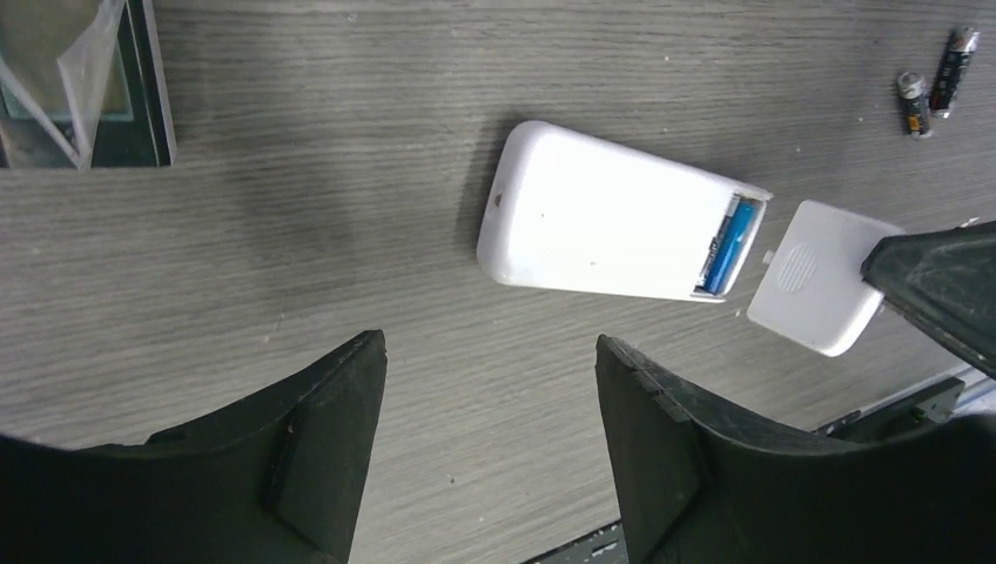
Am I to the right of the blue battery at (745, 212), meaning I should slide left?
nope
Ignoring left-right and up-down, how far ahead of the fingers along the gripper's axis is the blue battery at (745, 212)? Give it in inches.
Looks like 3.3 inches.
